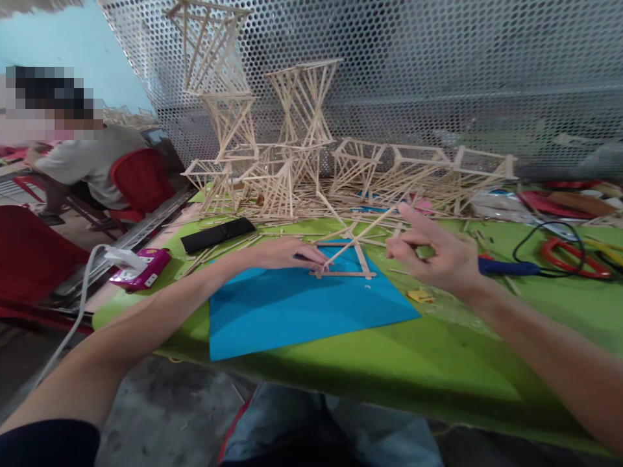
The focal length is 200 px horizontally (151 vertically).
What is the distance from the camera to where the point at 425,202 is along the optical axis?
589 mm

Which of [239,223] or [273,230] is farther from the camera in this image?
[239,223]

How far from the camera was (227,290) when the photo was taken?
1.066 feet

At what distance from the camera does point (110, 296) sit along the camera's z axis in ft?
0.973

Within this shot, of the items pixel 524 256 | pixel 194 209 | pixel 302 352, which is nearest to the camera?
pixel 302 352

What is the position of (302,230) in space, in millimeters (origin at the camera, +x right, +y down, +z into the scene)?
(-23, -9, 470)

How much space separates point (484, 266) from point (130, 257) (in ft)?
1.877

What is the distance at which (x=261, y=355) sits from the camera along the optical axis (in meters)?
0.260

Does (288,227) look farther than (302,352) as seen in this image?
Yes

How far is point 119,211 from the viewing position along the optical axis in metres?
1.184

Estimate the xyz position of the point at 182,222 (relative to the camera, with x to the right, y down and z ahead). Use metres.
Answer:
(-0.338, -0.040, 0.484)

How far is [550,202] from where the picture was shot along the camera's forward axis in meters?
0.606

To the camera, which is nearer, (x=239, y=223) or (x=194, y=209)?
(x=194, y=209)

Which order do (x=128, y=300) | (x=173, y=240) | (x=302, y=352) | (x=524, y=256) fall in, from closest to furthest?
1. (x=302, y=352)
2. (x=128, y=300)
3. (x=173, y=240)
4. (x=524, y=256)

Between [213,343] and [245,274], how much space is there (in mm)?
141

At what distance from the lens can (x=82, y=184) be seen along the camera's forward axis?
104.6 centimetres

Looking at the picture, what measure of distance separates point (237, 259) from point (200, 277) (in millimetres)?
61

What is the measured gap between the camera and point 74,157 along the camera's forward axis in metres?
0.738

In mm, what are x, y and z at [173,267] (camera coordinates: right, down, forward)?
(-270, 88, 357)

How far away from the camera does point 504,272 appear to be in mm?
391

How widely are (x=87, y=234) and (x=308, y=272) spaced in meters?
2.165

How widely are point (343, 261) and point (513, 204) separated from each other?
1.576 feet

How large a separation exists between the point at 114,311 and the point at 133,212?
4.215 ft
